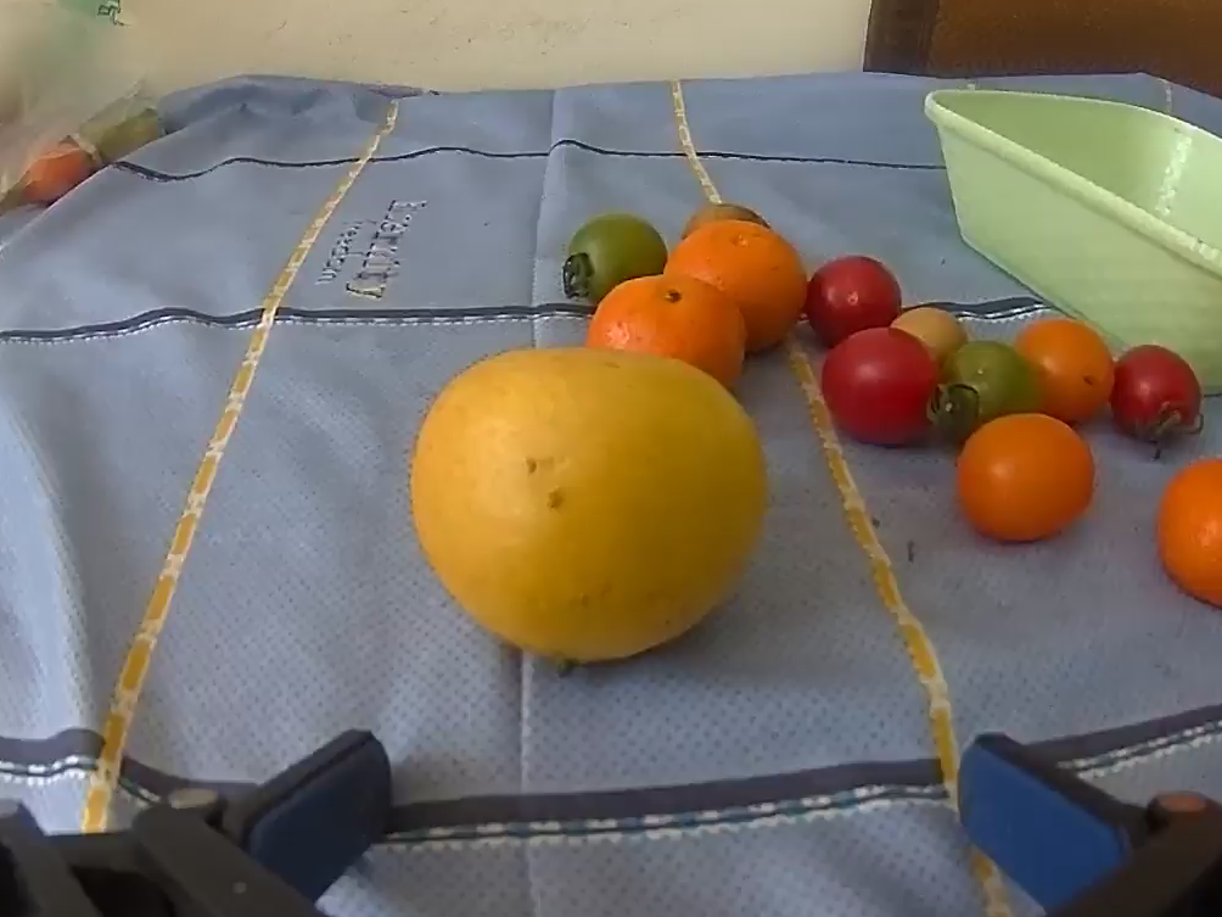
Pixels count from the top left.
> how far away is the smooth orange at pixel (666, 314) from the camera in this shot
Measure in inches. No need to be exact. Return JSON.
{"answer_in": 8}
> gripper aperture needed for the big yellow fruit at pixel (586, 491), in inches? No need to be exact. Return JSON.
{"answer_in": 2}
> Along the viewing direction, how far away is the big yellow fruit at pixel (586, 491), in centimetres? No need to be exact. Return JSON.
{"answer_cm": 13}
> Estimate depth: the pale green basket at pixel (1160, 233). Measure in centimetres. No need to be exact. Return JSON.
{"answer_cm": 22}
